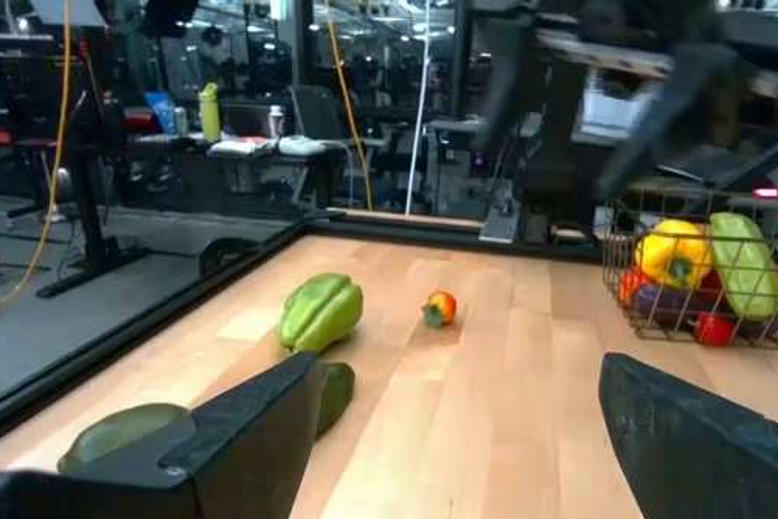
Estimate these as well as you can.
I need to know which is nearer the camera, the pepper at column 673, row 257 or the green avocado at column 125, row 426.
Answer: green avocado
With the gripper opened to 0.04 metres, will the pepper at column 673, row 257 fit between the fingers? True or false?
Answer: false
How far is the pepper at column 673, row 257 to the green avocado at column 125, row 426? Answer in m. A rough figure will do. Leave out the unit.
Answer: 0.54
